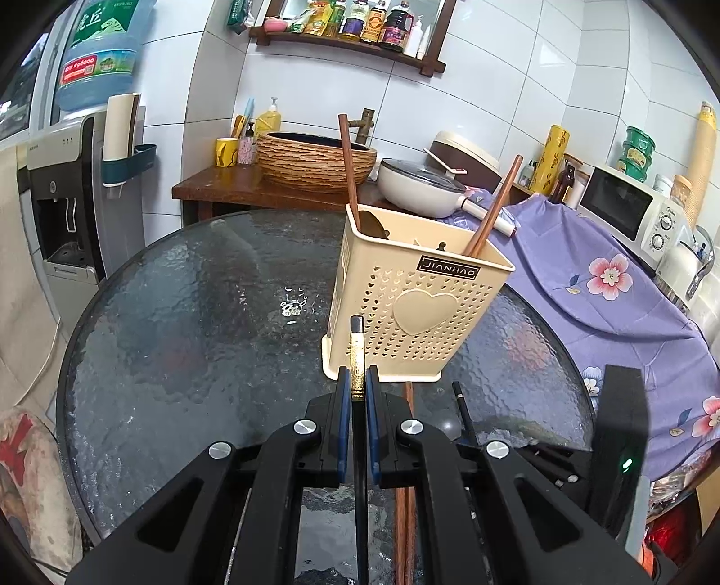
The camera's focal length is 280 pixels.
Question: Let me know the depth of point (191, 317). Answer in inches. Number only.
Answer: 11.1

Question: If you stretched a string from point (188, 398) straight to point (191, 317), how long would it be? Answer in inches. Number only.
Answer: 4.4

Question: Estimate the camera's range to point (188, 398). Answer in inches. Number only.
Answer: 8.1

Question: What depth would a depth sensor at the camera report for point (544, 456)? Answer in inches. Number only.
Answer: 5.9

Question: Point (461, 250) is less than 8 inches from camera, true? True or false?
Answer: False.

Question: Please tell me the depth of point (237, 343) as seen from the camera. Answer in inches. Number only.
Answer: 10.7

Question: Estimate the true distance between point (213, 410) and point (461, 250). Answer in inches. Number only.
Answer: 11.1

Question: What's the camera depth reading for point (213, 410)? Answer in inches. Number only.
Answer: 8.1

